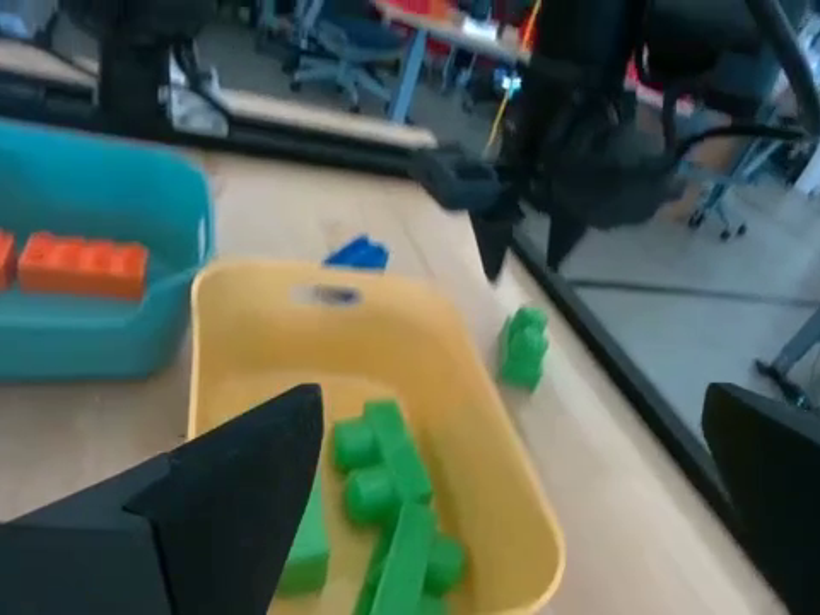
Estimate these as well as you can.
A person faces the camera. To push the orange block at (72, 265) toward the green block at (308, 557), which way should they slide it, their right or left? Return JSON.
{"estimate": "left"}
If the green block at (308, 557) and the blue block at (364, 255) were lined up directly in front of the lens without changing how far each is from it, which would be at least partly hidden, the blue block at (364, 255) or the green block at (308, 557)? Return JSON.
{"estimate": "the blue block"}
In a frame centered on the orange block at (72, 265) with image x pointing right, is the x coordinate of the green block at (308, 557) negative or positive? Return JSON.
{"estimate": "positive"}
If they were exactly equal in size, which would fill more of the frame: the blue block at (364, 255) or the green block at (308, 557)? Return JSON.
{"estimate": "the green block"}
